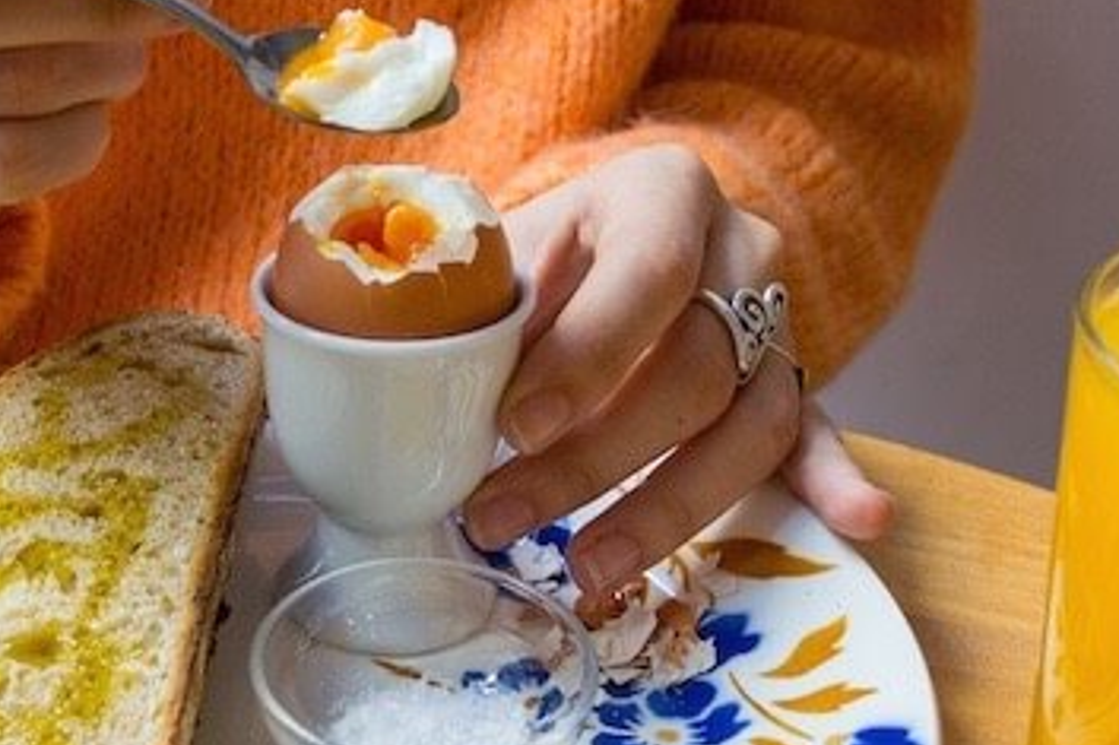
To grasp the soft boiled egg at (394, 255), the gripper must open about 0.042m.
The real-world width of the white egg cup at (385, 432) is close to 0.043m.
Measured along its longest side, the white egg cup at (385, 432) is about 0.063m.
